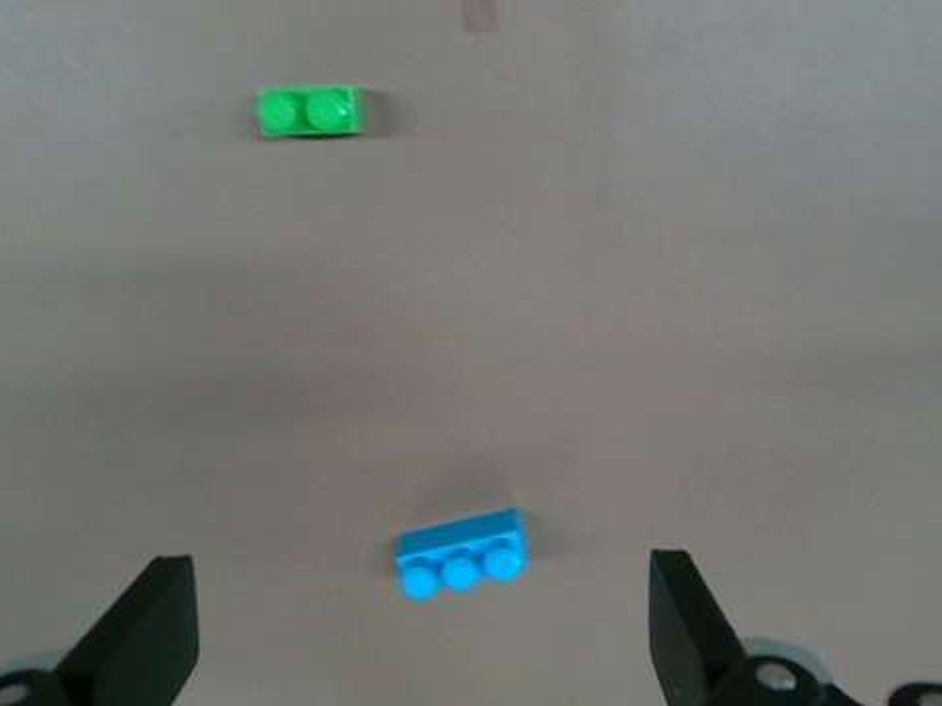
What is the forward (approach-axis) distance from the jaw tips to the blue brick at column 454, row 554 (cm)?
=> 39.0 centimetres
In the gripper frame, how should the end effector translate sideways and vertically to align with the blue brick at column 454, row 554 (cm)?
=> 0.6 centimetres to the left / 17.8 centimetres down
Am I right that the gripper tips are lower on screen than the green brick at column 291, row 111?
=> yes
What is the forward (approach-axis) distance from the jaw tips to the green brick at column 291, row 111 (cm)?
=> 35.2 centimetres
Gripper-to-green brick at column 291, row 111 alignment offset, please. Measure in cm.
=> 11.1 centimetres to the left / 14.1 centimetres up
